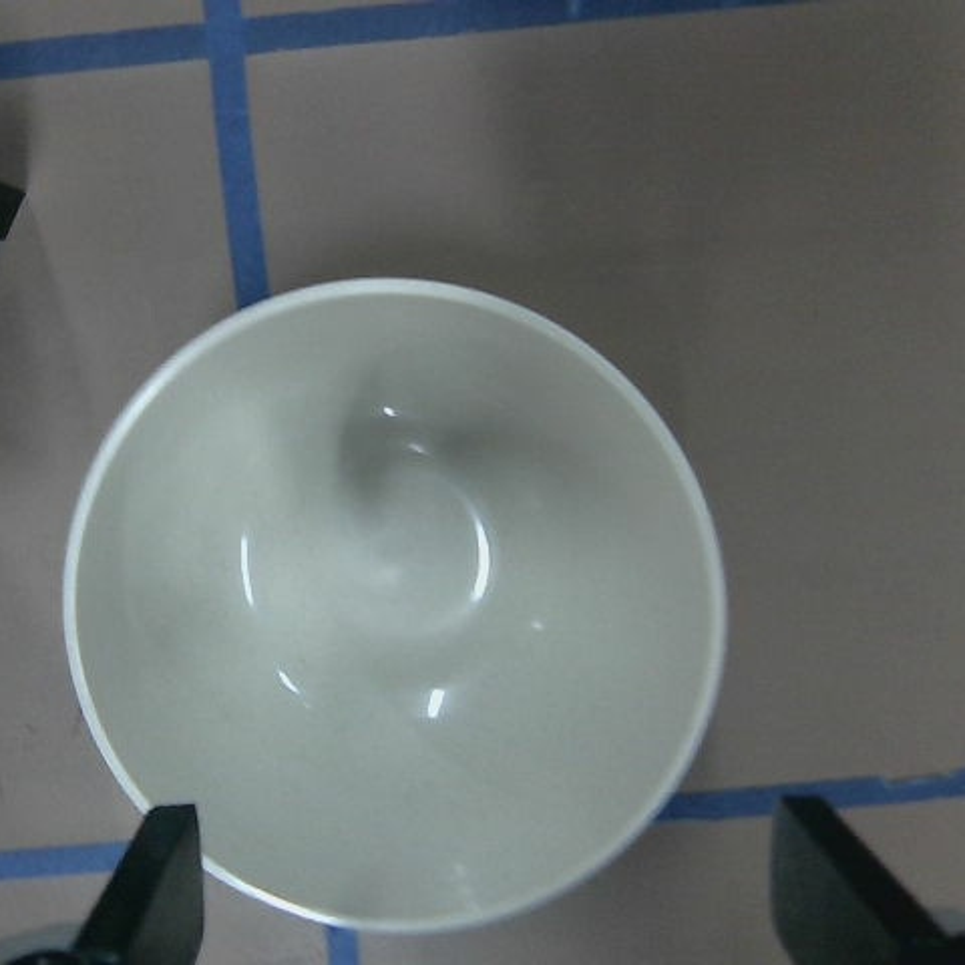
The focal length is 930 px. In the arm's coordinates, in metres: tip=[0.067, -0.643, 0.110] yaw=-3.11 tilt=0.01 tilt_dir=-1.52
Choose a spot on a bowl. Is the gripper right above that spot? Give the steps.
Bowl: pixel (395, 573)
Spot straight below the gripper: (452, 636)
Gap right in the picture ≈ -0.016 m
Gap up in the picture ≈ 0.020 m
Picture right, in the arm's axes = (cos(yaw), sin(yaw)) = (cos(-3.11), sin(-3.11)) = (-1.000, -0.032)
Picture up, in the arm's axes = (-sin(yaw), cos(yaw)) = (0.032, -1.000)
Move = gap right × picture right + gap up × picture up = -0.016 × (-1.000, -0.032) + 0.020 × (0.032, -1.000) = (0.017, -0.019) m
New position = tip + move = (0.067, -0.643) + (0.017, -0.019) = (0.084, -0.662) m
Distance to move = √(0.017² + (-0.019)²) = 0.025 m
Lined up (within 0.02 m)? 0.025 ≥ 0.02, so no
